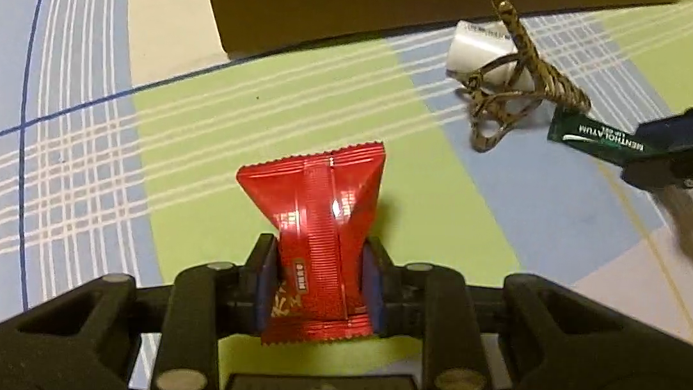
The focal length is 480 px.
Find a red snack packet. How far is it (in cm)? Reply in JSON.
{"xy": [317, 216], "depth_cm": 14.5}
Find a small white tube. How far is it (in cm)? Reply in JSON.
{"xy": [486, 56], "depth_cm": 22.8}
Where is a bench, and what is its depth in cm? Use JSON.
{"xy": [89, 31], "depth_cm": 27.5}
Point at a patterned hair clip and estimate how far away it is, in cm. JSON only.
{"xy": [512, 88], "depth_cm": 22.3}
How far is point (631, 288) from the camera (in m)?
0.177
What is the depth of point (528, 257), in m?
0.190
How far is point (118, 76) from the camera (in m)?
0.255
